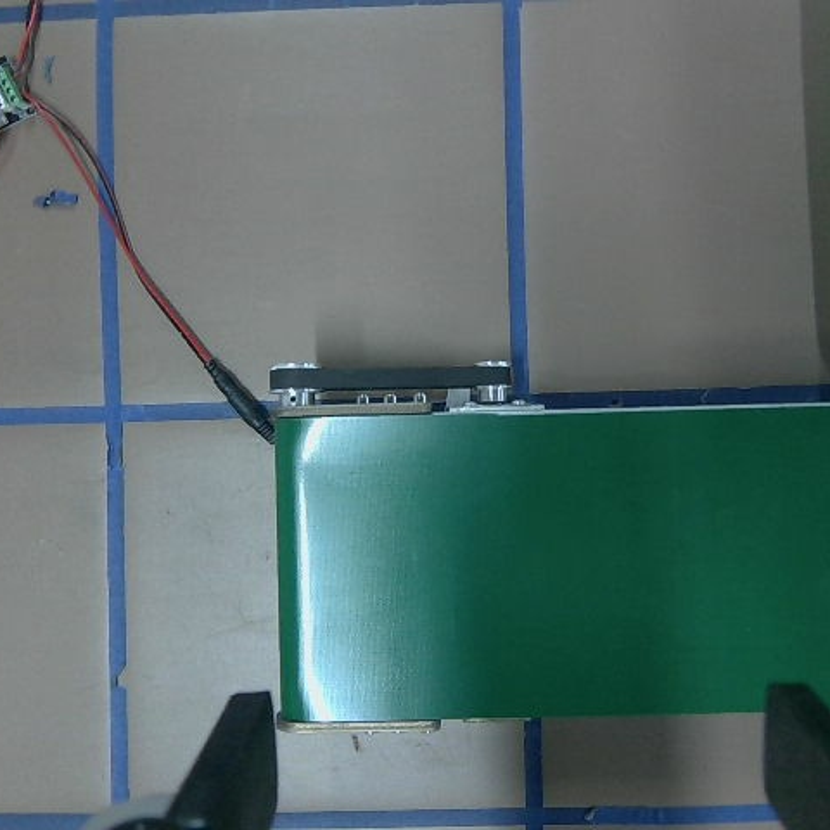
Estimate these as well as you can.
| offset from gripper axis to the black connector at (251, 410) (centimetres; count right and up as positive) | -13.0, 2.7 |
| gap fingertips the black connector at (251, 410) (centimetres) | 33.4 |
